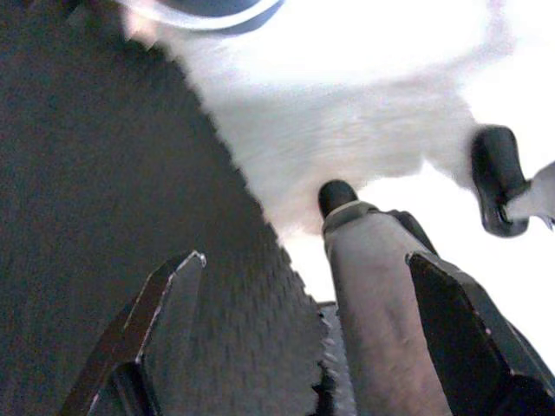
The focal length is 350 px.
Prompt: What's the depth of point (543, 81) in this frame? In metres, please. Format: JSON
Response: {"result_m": 0.596}

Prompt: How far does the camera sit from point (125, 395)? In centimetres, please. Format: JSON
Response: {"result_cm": 6.7}

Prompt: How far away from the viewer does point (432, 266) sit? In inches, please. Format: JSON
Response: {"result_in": 3.8}

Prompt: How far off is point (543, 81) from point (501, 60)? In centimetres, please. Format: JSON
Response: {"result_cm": 8.1}

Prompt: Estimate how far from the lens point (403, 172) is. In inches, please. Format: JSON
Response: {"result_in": 25.1}

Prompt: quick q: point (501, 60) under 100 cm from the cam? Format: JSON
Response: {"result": true}

